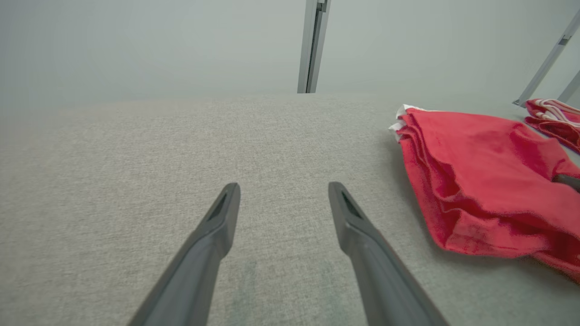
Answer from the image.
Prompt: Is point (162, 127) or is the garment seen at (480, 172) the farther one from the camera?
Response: Point (162, 127)

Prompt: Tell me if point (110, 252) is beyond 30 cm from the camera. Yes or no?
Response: No

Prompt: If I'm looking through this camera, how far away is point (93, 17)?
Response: 45.3 cm

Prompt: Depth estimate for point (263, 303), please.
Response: 12.8 cm

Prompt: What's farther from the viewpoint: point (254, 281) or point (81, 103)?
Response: Point (81, 103)

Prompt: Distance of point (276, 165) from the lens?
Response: 21.8 cm

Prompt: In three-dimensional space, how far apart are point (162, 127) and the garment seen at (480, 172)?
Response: 32.1 cm

